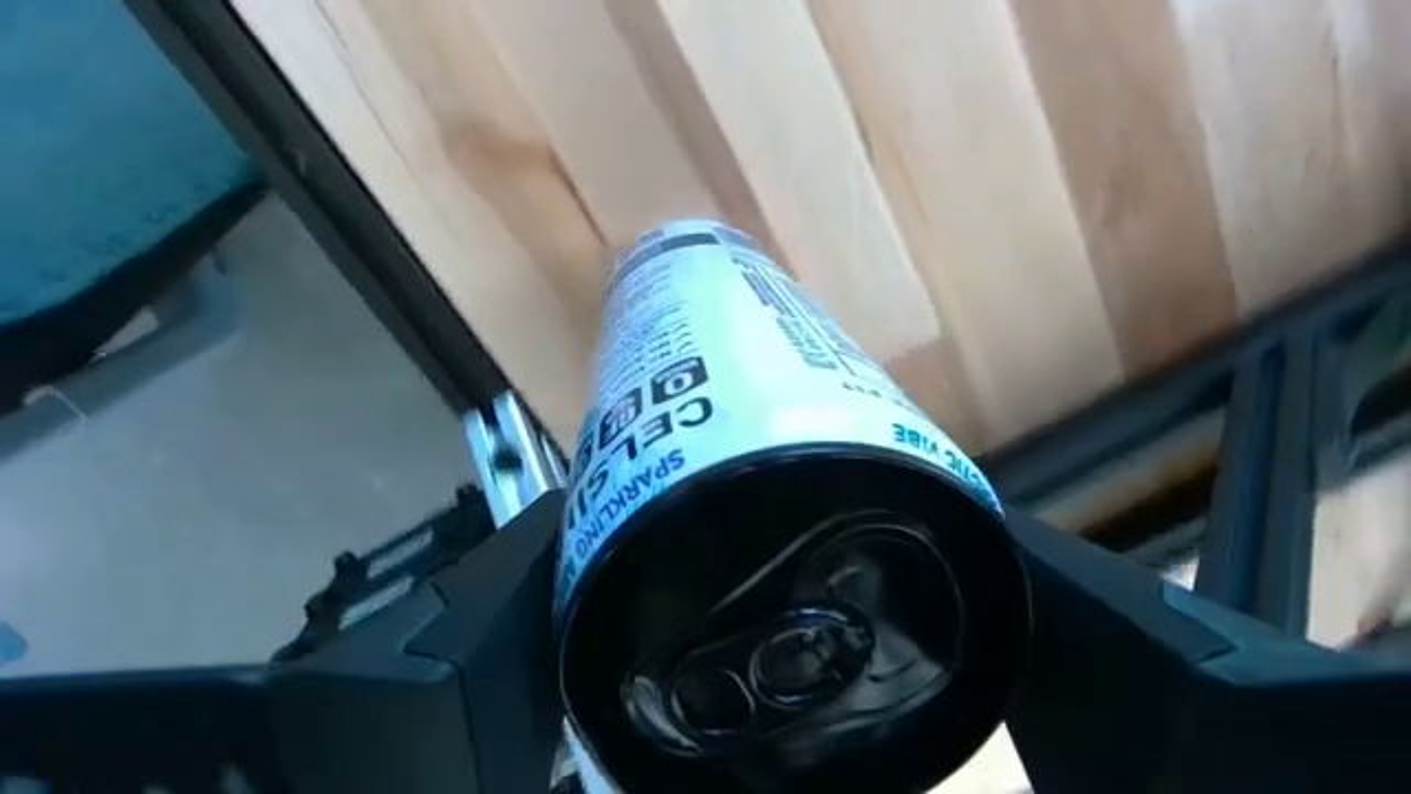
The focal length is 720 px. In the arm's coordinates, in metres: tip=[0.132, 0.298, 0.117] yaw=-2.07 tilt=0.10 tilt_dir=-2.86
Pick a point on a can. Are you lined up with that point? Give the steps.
Can: pixel (790, 585)
Where the gripper would land: (788, 520)
Error right in the image ≈ -0.006 m
Error up in the image ≈ 0.013 m (as if seen from straight overhead; perspective puts the point's pixel below the landing spot)
Image right, in the arm's axes = (cos(yaw), sin(yaw)) = (cos(-2.07), sin(-2.07)) = (-0.479, -0.878)
Image up, in the arm's axes = (-sin(yaw), cos(yaw)) = (0.878, -0.479)
Move = error right × image right + error up × image up = -0.006 × (-0.479, -0.878) + 0.013 × (0.878, -0.479) = (0.014, -0.001) m
Target = tip + move = (0.132, 0.298) + (0.014, -0.001) = (0.146, 0.297) m
Distance to move = √(0.014² + (-0.001)²) = 0.014 m
Lined up (within 0.02 m)? 0.014 < 0.02, so yes
